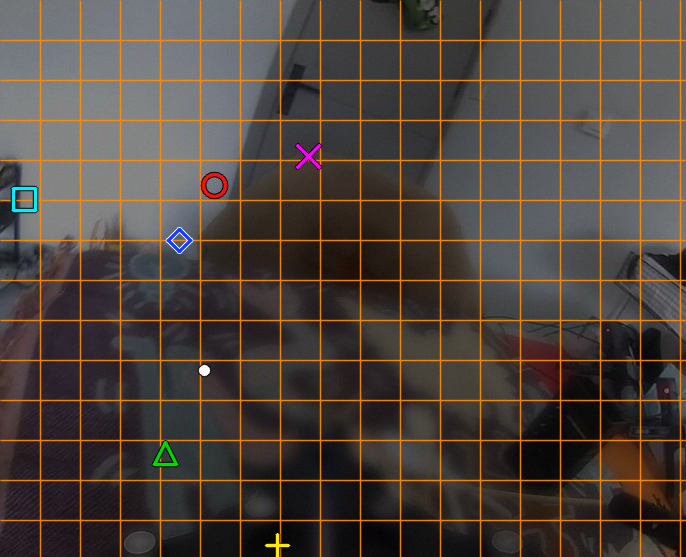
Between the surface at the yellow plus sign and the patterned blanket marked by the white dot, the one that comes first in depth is the surface at the yellow plus sign.
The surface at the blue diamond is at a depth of one thousand six hundred ninety-eight millimetres.
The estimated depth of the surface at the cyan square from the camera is one thousand three hundred twenty millimetres.
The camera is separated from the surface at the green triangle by two hundred thirty-eight millimetres.
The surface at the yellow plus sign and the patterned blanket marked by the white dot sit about two hundred ninety millimetres from each other.
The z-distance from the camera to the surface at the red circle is one thousand six hundred twenty-eight millimetres.
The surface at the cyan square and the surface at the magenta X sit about one thousand four hundred eighty-five millimetres from each other.
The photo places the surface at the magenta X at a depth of seven hundred eighty millimetres.
